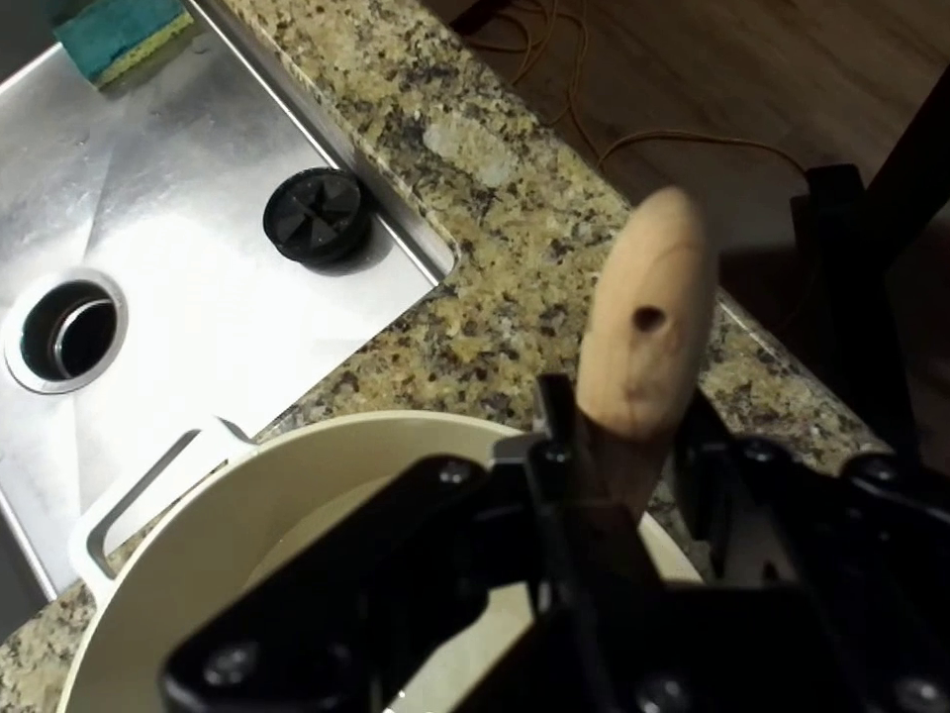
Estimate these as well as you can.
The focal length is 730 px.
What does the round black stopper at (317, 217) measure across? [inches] 3.5 inches.
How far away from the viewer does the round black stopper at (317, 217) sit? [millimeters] 576 millimeters.
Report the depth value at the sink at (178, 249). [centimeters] 62.5 centimeters.
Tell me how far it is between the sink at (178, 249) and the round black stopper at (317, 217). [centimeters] 14.1 centimeters.
